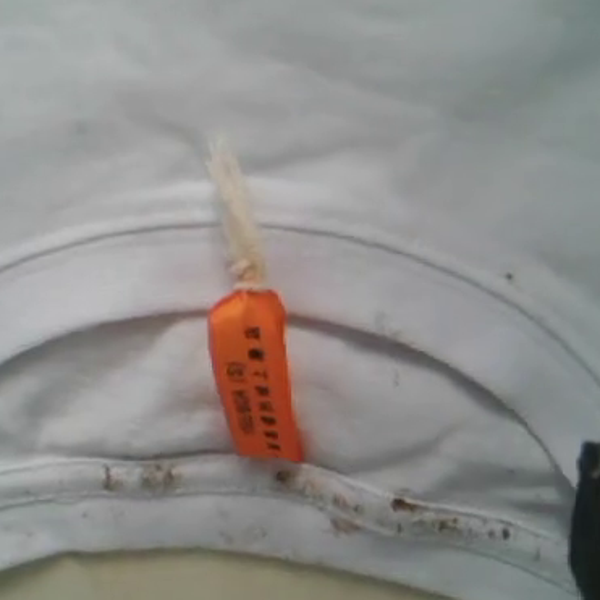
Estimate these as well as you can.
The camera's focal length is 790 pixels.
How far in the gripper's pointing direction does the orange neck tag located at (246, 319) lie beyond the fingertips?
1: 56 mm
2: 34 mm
2
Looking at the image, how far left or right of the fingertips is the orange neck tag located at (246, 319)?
2 mm to the left.
